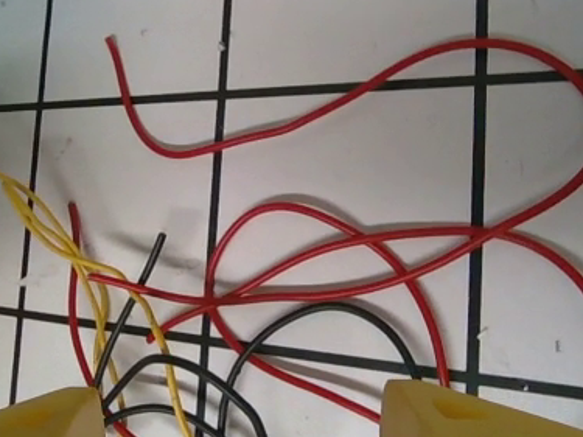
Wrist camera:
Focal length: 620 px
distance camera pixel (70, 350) 26.9 cm.
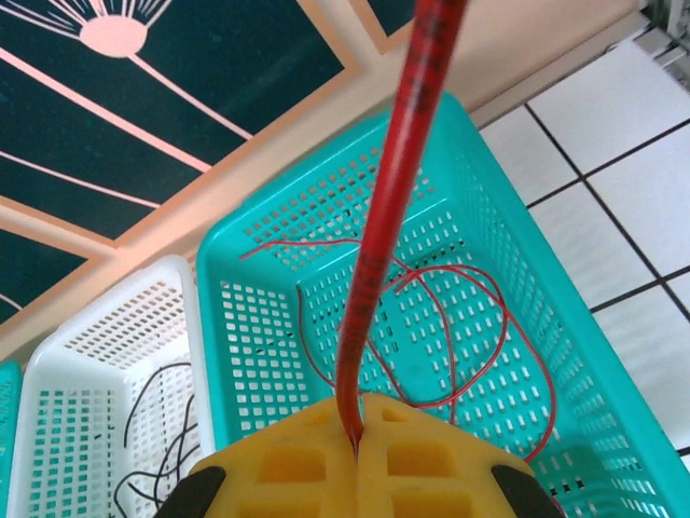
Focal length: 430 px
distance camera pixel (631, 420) 19.7 cm.
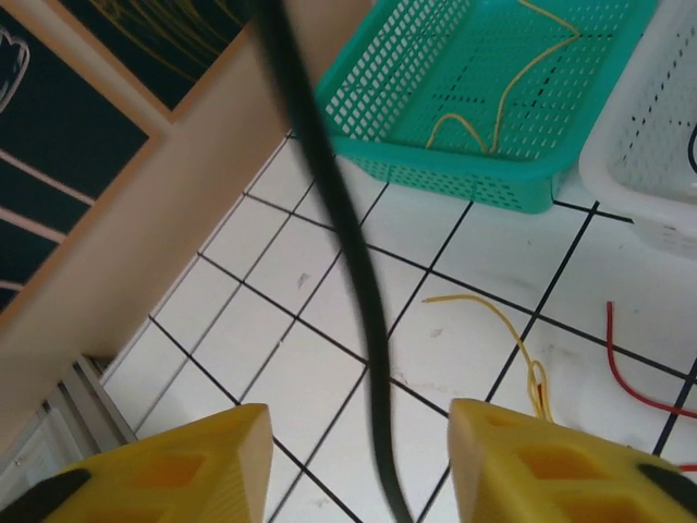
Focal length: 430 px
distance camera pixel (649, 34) 27.5 cm.
